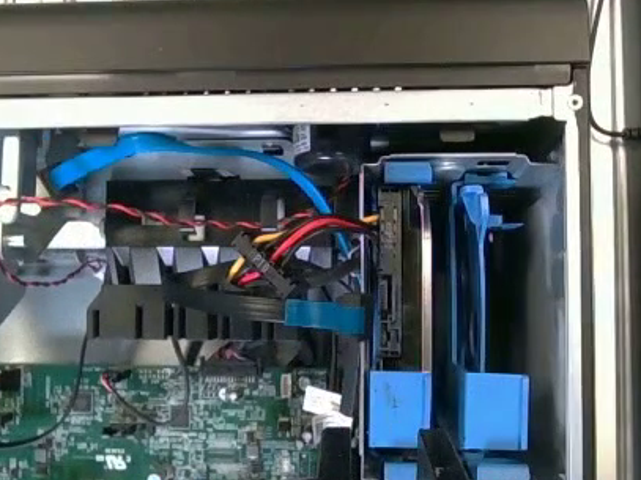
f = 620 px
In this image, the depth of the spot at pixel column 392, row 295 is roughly 22.0 cm.
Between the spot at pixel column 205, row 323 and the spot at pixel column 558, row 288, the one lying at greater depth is the spot at pixel column 205, row 323.
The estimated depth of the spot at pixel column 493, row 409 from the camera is 20.8 cm.
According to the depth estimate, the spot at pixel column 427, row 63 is 20.7 cm from the camera.
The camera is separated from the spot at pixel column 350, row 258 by 24.2 cm.
